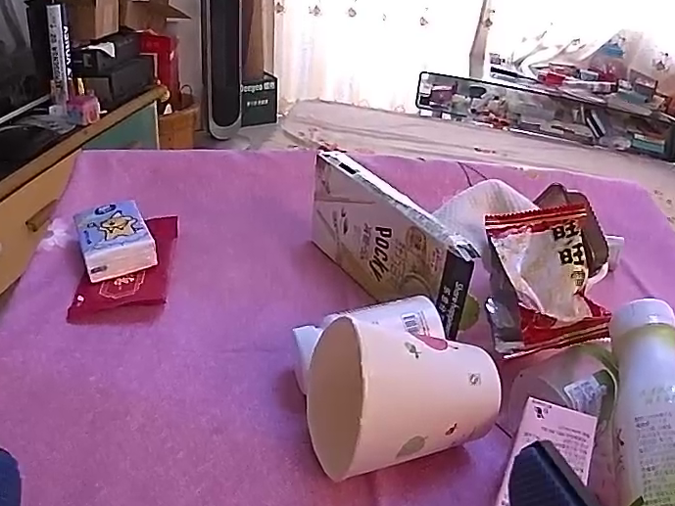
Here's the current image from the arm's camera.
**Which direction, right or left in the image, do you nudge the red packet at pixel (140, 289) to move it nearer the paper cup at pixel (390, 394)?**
right

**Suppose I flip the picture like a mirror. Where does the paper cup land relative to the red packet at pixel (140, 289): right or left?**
left

